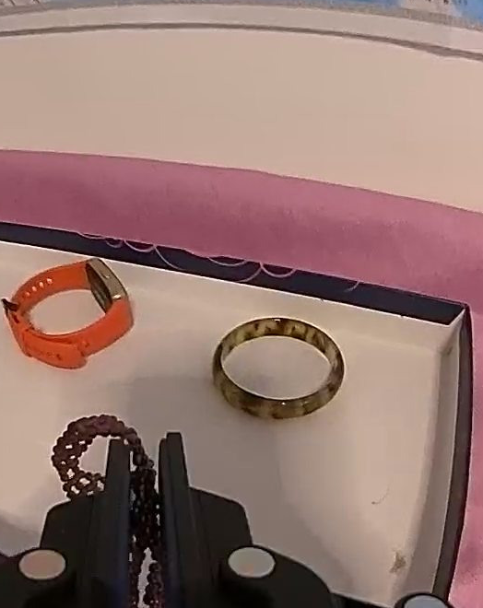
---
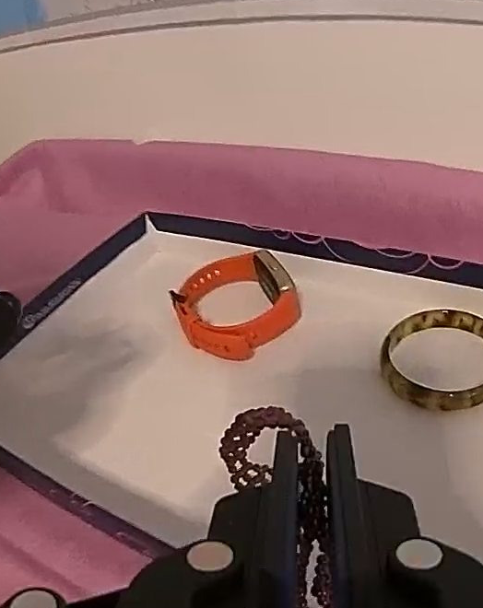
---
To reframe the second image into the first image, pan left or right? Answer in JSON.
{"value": "right"}
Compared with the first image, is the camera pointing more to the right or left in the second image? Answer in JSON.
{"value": "left"}
